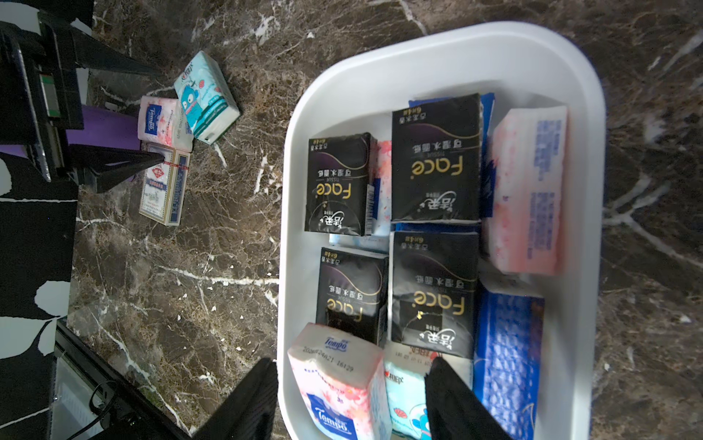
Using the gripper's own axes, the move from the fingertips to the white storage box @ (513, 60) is 0.081 m to the right, 0.102 m up and 0.082 m forward.
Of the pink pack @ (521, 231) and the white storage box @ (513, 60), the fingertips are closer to the pink pack.
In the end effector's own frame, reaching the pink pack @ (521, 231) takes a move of 0.084 m to the right, 0.032 m up and 0.045 m forward.
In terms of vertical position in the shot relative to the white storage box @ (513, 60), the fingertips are further down.
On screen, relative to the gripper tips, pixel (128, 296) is higher.
